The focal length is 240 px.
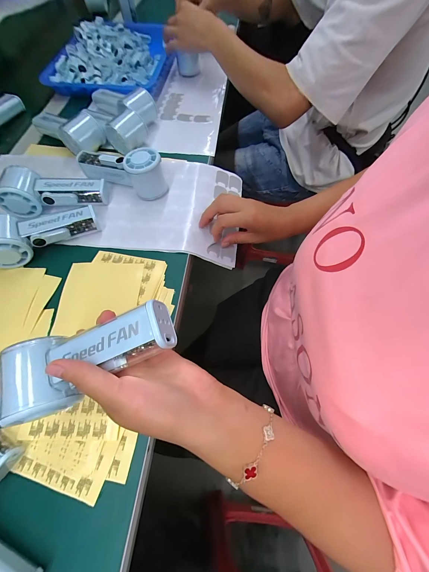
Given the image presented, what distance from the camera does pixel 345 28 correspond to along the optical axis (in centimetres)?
35.5

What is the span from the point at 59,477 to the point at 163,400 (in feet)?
0.608

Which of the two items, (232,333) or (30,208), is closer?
(30,208)

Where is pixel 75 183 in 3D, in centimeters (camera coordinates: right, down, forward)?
(-21.9, -16.2, 37.4)

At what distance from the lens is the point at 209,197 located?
0.412 metres

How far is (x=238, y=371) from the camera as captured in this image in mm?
462

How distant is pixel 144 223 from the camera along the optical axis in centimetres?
38.0

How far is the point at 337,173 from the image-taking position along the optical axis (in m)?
0.649

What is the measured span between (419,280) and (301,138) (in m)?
0.627

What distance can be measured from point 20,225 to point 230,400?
36.7 centimetres

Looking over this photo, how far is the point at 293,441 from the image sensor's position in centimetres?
18.9

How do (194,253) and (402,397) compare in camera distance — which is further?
(194,253)

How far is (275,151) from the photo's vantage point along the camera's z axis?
2.230 ft

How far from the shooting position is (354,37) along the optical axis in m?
0.358

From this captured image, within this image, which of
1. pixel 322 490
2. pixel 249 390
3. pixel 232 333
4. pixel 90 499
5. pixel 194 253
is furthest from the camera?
pixel 232 333

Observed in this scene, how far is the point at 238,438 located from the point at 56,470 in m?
0.210

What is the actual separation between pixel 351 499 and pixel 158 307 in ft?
0.702

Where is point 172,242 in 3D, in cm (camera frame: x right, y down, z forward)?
(-6.4, -6.6, 36.3)

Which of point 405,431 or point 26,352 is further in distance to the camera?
point 26,352

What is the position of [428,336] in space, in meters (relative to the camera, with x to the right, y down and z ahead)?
(0.140, 0.033, 0.155)

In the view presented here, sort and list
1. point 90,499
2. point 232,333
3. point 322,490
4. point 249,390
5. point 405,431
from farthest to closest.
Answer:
point 232,333
point 249,390
point 90,499
point 322,490
point 405,431

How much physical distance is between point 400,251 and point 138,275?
0.963 feet

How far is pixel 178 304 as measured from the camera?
32.3cm
